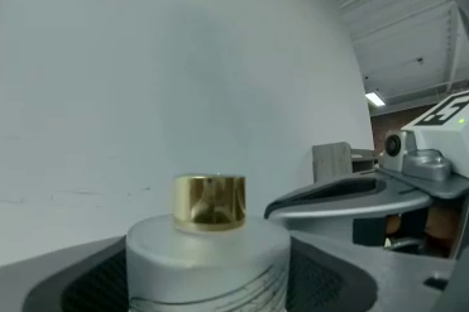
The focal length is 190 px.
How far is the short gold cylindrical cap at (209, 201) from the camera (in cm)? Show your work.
True size ~ 2.2 cm
Opposite edges: (209, 174), (209, 231)
Size in pixels = 231 - 174 = 57 px
Depth = focal length * true size / size in pixels = 190 * 2.2 / 57 = 7.3 cm
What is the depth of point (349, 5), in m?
1.37
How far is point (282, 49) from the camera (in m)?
0.59
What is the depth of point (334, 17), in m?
0.93
